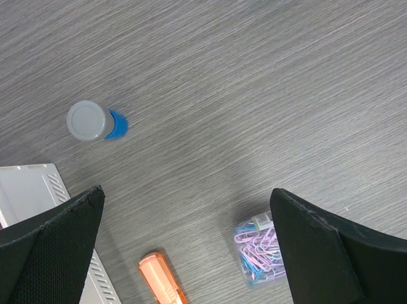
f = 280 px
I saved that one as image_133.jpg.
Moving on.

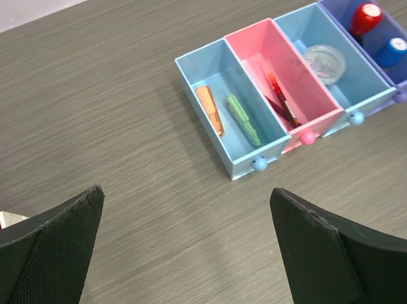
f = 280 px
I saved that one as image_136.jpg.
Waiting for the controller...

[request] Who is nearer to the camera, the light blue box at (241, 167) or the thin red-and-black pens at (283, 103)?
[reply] light blue box
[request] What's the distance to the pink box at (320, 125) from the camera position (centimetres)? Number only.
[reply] 35.1
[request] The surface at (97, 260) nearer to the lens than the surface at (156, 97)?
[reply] yes
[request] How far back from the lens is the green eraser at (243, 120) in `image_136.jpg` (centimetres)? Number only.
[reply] 38.5
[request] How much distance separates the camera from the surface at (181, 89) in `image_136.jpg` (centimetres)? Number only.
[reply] 43.5
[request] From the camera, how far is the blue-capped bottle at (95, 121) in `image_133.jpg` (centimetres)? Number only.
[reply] 21.3
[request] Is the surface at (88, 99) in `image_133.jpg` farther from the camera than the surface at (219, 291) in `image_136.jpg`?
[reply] no
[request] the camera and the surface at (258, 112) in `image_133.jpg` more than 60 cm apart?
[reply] no
